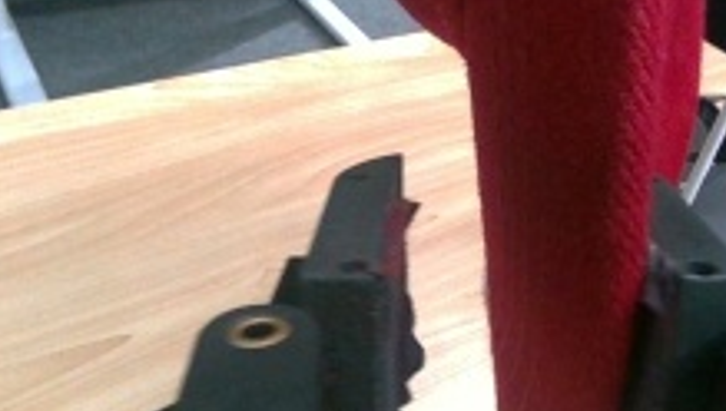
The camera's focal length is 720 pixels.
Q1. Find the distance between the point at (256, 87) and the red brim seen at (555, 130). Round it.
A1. 0.43m

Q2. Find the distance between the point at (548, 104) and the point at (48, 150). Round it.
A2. 0.39m

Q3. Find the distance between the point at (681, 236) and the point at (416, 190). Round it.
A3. 0.34m

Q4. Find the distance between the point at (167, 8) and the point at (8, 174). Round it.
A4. 1.49m

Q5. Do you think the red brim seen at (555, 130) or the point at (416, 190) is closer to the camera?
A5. the red brim seen at (555, 130)

